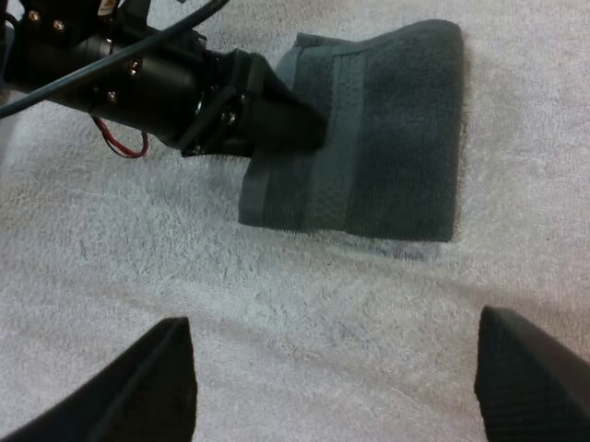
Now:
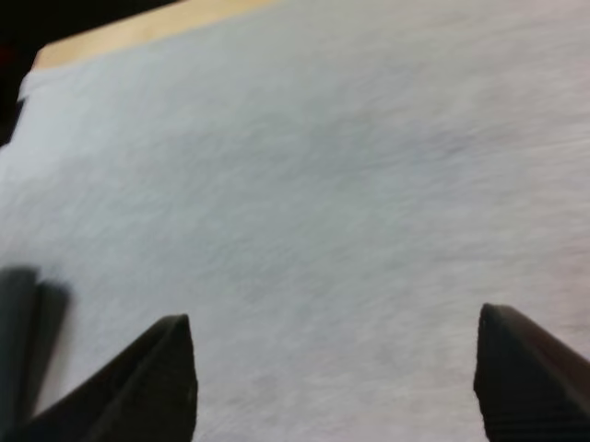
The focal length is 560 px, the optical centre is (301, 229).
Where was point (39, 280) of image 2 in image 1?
out of view
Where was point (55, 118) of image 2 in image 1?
out of view
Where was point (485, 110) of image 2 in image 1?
out of view
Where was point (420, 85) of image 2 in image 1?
out of view
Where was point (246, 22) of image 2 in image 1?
out of view
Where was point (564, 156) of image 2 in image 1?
out of view
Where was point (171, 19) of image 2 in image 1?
out of view
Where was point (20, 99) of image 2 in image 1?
out of view
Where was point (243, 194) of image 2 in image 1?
out of view
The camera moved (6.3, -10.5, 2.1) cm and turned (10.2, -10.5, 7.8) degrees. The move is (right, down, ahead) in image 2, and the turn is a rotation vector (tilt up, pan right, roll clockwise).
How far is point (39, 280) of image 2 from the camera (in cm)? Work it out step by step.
Match in image 1: out of view, so can't triangulate
Estimated depth ≈ 60.2 cm
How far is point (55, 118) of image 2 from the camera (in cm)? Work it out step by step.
Match in image 1: out of view, so can't triangulate
Estimated depth ≈ 70.0 cm
